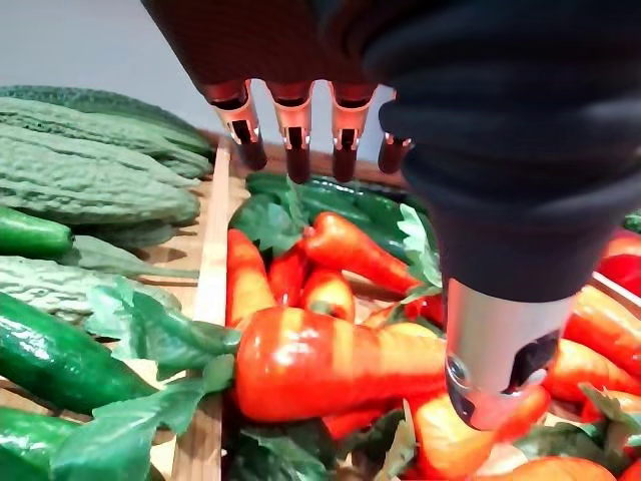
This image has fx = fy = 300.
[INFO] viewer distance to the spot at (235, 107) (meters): 0.122
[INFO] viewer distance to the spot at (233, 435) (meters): 0.117
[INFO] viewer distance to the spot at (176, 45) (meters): 0.085
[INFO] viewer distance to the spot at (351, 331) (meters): 0.129
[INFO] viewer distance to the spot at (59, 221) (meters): 0.194
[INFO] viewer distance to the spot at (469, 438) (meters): 0.132
